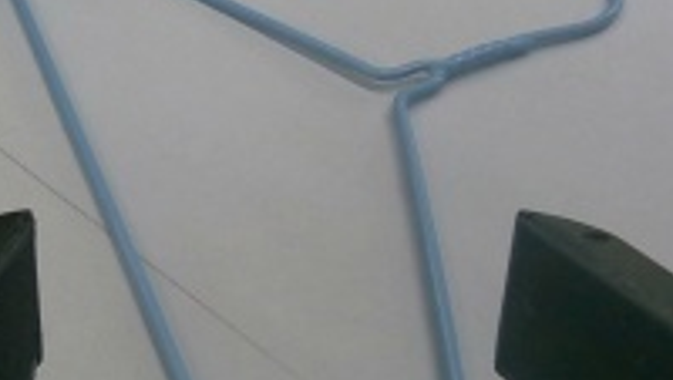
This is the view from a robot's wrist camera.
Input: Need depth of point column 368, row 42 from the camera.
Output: Looking through the camera, point column 368, row 42 is about 26.5 centimetres away.
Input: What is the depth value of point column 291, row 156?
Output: Relative to the camera, point column 291, row 156 sits at a depth of 23.1 centimetres.
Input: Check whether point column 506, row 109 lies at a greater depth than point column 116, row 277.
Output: Yes.
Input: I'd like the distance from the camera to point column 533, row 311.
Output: Point column 533, row 311 has a depth from the camera of 9.7 centimetres.
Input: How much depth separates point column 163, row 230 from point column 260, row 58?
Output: The front-to-back separation from point column 163, row 230 back to point column 260, row 58 is 4.8 centimetres.
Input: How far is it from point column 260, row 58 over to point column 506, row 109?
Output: distance from point column 260, row 58 to point column 506, row 109 is roughly 8.3 centimetres
